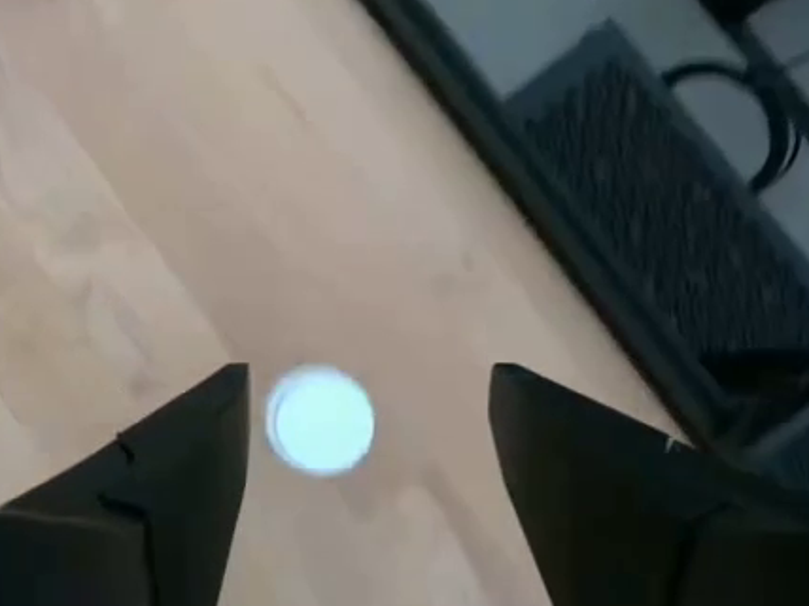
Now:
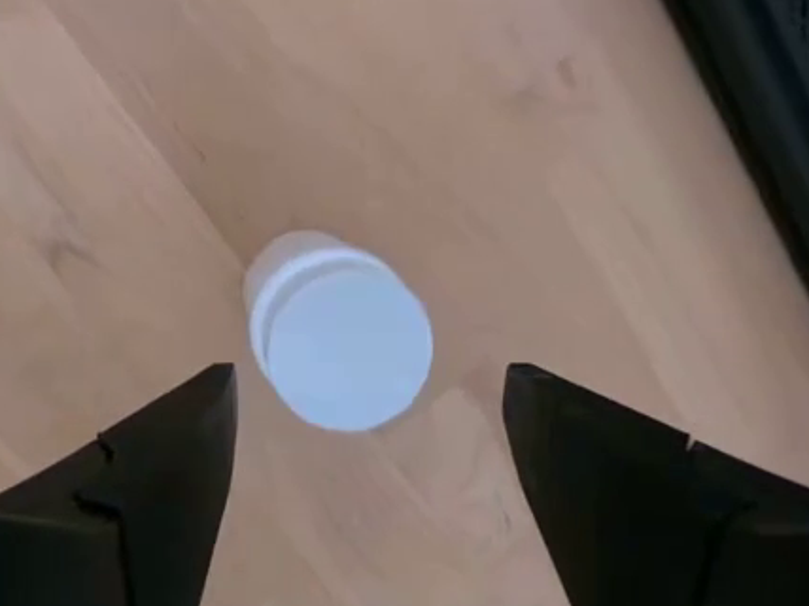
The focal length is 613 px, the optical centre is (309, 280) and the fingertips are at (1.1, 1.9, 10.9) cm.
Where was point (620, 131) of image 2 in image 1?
[509, 301]
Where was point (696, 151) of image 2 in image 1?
[565, 315]
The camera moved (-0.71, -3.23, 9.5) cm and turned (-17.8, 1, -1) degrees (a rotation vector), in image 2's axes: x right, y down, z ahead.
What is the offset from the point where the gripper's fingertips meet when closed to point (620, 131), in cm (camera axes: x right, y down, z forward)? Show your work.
Same point in image 1: (509, 301)
Lens distortion: small
Corrected for the turn = (509, 301) rotated by (17.8, -1, 1) degrees = (506, 110)
Shift in x = 506 - 620 = -114 px
Pixels from centre = 506 - 309 = 197 px
Depth = (focal length * move right - pixels from centre * move ahead) / shift = (613 * (-0.71) - 197 * 9.5) / (-114) = (-435.23 - 1871.5) / (-114) = -2306.73 / (-114) = 20.2 cm
Right of the camera ~ 10.4 cm
Down from the camera ~ -5.0 cm
From the fingertips = (right, down, depth) - fingertips = (10.4, -5.0, 20.2) - (1.1, 1.9, 10.9) = (9.3, -6.9, 9.3) cm
Between the fingers? no
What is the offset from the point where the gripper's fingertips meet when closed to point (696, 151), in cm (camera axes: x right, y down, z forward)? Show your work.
Same point in image 1: (565, 315)
Lens distortion: small
Corrected for the turn = (565, 315) rotated by (17.8, -1, 1) degrees = (561, 126)
Shift in x = 561 - 696 = -135 px
Pixels from centre = 561 - 309 = 252 px
Depth = (focal length * move right - pixels from centre * move ahead) / shift = (613 * (-0.71) - 252 * 9.5) / (-135) = (-435.23 - 2394) / (-135) = -2829.23 / (-135) = 21.0 cm
Right of the camera ~ 13.5 cm
Down from the camera ~ -4.4 cm
From the fingertips = (right, down, depth) - fingertips = (13.5, -4.4, 21.0) - (1.1, 1.9, 10.9) = (12.4, -6.3, 10.1) cm
Between the fingers? no
